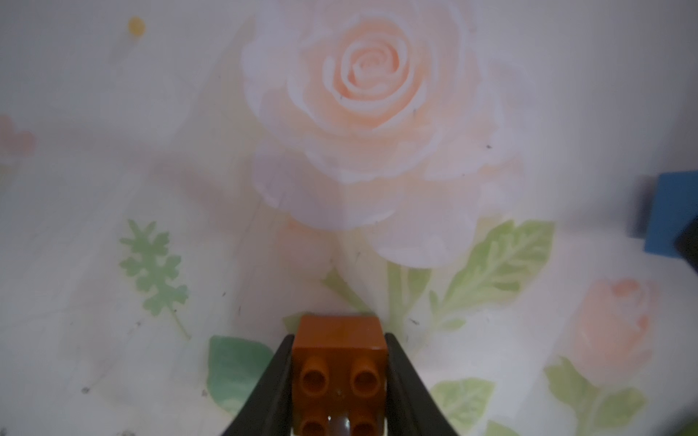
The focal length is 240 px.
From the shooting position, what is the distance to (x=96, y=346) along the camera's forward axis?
9.8 cm

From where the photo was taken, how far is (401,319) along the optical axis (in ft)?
0.347

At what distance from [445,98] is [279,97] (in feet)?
0.221

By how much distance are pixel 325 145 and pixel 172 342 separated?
0.320 feet

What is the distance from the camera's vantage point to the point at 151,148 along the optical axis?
9.5 cm

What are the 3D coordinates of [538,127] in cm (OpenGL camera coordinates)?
(8.4, 3.4, -10.5)

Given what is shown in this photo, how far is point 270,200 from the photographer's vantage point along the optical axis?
99mm

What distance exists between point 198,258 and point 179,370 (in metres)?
0.045

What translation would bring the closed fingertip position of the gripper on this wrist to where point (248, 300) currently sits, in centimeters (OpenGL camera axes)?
(-3.8, 1.6, -0.5)

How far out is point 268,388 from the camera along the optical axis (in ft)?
0.220

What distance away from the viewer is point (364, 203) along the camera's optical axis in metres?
0.101

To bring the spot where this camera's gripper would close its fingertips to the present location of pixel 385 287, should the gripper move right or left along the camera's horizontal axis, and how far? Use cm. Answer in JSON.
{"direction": "right", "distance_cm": 1.9}

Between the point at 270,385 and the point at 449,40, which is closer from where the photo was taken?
the point at 270,385

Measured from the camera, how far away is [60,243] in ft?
0.310

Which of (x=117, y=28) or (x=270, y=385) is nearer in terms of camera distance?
(x=270, y=385)

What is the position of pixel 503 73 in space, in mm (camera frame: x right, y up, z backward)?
(68, 54, -102)

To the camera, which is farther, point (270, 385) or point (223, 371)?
point (223, 371)

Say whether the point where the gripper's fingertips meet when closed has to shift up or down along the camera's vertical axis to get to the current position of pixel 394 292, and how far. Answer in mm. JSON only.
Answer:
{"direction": "up", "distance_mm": 18}

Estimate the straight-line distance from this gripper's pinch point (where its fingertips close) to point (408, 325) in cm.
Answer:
3.1

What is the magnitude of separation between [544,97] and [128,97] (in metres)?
0.168

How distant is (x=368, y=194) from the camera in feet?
0.332

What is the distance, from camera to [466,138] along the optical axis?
103 millimetres

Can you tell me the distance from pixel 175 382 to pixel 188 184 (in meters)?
0.077

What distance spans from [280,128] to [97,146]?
0.069m

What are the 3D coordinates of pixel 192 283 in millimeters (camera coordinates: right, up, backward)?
(-60, -27, -99)
